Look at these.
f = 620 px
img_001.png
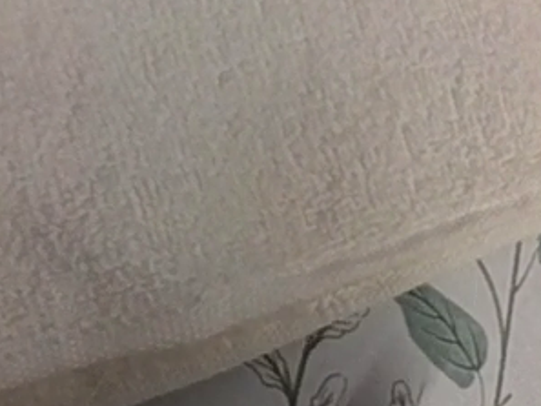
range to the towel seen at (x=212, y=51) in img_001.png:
4.2 inches.
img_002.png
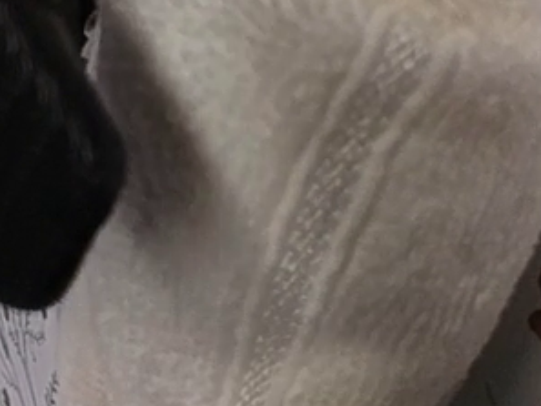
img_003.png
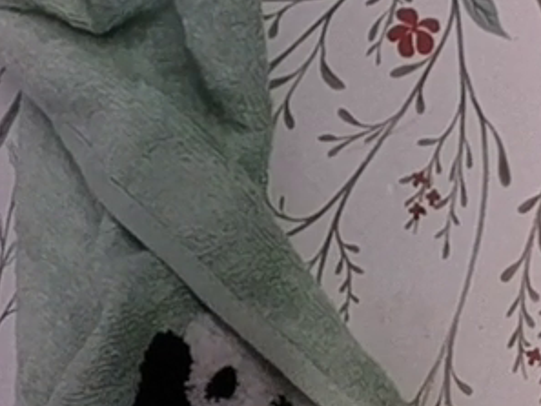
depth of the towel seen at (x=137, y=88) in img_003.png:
7.0 inches.
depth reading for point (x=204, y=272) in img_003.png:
6.1 inches.
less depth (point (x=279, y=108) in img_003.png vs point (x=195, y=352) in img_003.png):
Point (x=195, y=352) in img_003.png.
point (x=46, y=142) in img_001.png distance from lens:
3.9 inches.
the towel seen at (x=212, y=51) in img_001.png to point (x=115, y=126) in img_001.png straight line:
0.9 inches.
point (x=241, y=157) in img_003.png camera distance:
7.0 inches.
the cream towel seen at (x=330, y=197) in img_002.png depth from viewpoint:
2.5 inches.
